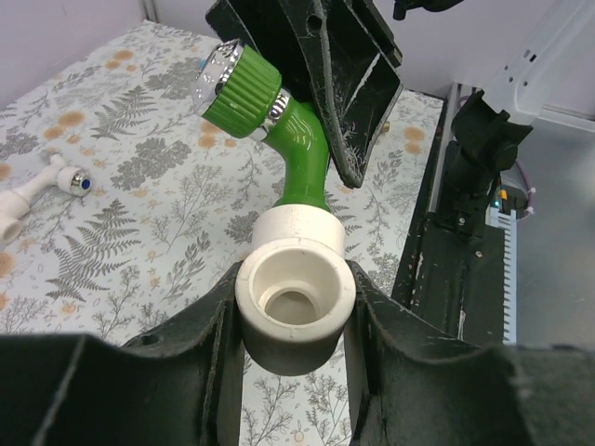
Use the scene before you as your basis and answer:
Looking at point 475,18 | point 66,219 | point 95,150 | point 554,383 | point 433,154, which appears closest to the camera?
point 554,383

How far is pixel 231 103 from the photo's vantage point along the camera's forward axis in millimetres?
160

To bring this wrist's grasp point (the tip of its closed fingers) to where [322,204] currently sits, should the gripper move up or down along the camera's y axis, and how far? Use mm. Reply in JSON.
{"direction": "up", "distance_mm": 27}

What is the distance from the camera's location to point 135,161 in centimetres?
56.4

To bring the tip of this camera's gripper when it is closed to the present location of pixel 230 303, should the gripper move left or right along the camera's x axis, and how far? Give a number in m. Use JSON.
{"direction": "left", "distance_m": 0.018}

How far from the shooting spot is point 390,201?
0.550 metres

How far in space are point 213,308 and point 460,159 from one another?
516 mm

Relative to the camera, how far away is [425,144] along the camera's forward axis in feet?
2.092

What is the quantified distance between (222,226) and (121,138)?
0.830 feet

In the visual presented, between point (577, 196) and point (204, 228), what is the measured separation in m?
0.584

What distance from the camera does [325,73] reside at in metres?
0.178

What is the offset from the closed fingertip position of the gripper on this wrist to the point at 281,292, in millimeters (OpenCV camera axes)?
(-5, 3, -27)

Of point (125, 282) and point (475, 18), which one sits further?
point (475, 18)

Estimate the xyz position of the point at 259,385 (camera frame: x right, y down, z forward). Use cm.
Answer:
(-4.5, 16.9, 38.1)

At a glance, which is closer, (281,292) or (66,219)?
(281,292)

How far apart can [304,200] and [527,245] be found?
485 millimetres

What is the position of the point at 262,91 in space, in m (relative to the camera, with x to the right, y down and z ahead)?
(-0.018, -0.059, 0.162)

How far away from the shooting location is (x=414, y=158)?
61.3 cm

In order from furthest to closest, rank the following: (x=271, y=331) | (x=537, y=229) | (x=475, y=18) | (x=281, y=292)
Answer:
1. (x=475, y=18)
2. (x=537, y=229)
3. (x=281, y=292)
4. (x=271, y=331)

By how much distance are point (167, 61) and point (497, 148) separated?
640 mm

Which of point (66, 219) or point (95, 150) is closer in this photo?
point (66, 219)

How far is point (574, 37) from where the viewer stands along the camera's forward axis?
0.371 metres

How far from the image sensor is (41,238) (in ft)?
1.539

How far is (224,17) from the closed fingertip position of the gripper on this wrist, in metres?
0.148

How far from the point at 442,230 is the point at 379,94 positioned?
35.6 cm

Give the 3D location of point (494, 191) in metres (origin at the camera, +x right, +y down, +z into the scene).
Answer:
(0.282, -0.048, 0.535)

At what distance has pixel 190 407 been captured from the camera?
0.059m
